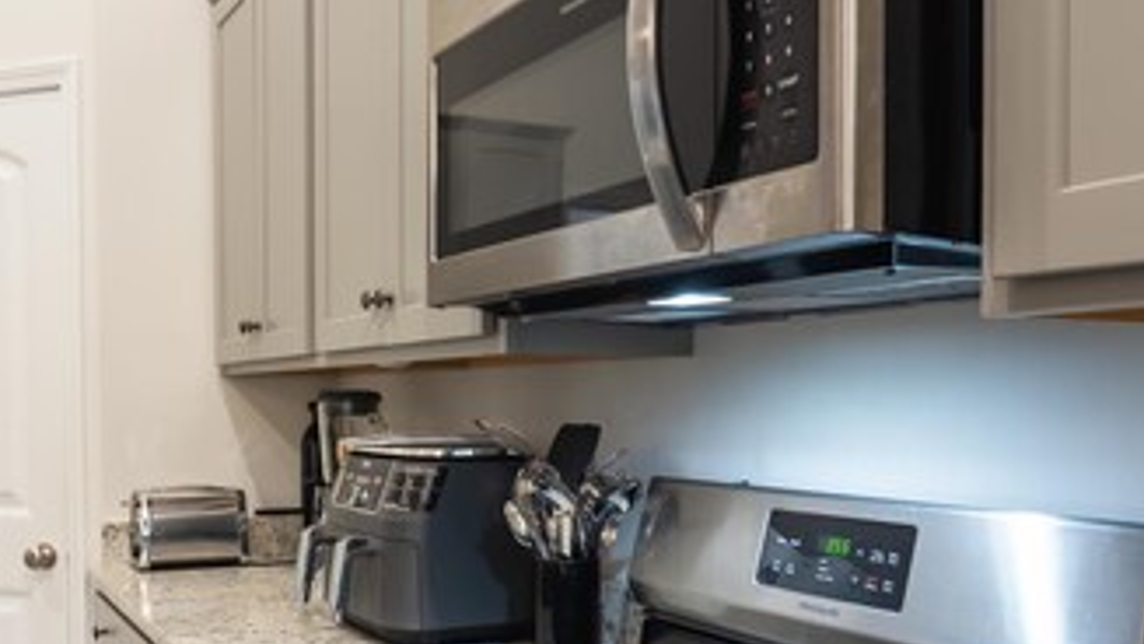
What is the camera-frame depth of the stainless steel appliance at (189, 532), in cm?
285.9
